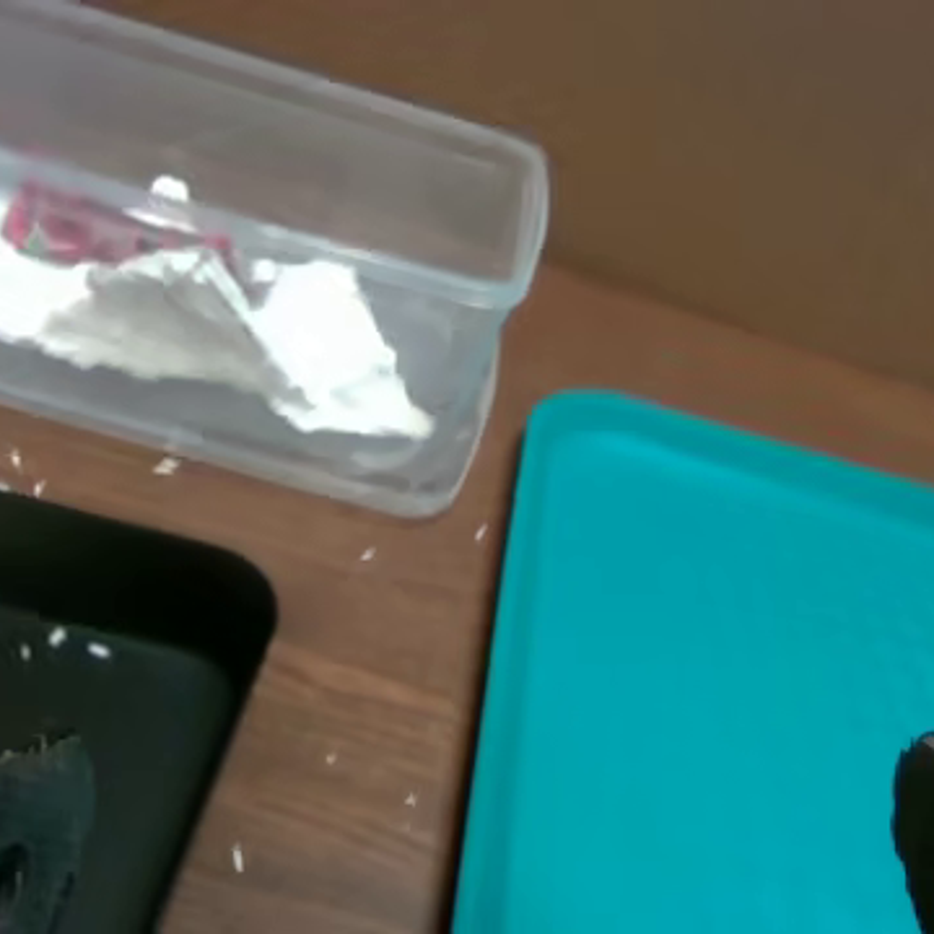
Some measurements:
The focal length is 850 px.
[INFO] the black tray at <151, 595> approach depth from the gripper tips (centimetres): 14
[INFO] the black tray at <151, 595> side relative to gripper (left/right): left
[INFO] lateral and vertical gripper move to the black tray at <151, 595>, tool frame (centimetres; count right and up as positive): [-11, -7]
